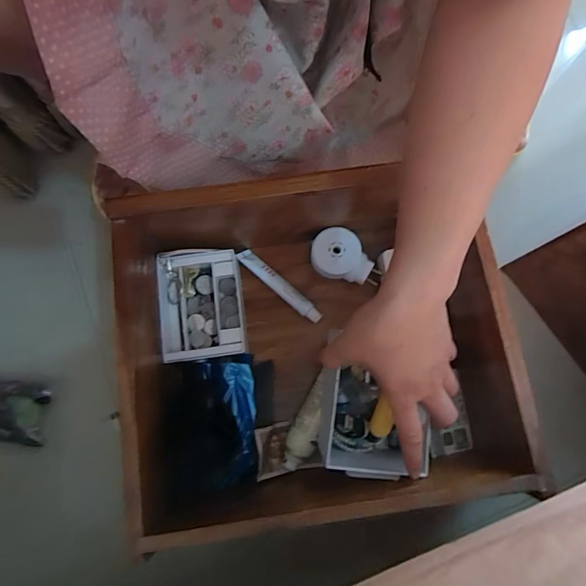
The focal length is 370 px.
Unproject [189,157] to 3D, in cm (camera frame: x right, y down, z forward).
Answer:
(-10.8, -14.2, 39.0)

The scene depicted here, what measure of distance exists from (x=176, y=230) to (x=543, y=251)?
401 mm

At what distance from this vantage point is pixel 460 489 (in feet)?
0.99

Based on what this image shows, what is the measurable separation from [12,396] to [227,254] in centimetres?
29.2

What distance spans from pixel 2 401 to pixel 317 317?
1.205ft

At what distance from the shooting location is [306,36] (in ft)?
1.07

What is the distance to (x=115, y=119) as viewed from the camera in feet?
0.91

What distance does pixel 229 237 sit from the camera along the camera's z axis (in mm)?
446

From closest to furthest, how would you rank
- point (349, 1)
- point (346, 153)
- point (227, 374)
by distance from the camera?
1. point (349, 1)
2. point (227, 374)
3. point (346, 153)

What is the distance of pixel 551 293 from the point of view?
1.402ft

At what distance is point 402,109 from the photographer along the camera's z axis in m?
0.42

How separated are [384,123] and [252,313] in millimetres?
275

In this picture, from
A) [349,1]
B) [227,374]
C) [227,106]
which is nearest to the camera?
[349,1]

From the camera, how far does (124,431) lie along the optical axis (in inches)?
11.76

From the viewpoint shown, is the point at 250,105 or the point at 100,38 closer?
the point at 100,38

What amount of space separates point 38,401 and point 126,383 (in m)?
0.20

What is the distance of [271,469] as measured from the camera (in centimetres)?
38.7

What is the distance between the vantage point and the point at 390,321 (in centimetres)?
26.3

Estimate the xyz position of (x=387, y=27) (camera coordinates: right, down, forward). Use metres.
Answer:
(0.082, -0.231, 0.324)

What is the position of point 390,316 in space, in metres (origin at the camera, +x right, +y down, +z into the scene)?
(0.068, 0.017, 0.262)

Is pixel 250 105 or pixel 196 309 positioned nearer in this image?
pixel 250 105

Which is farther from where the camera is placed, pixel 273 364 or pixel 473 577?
pixel 273 364

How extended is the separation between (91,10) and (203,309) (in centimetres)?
27.2
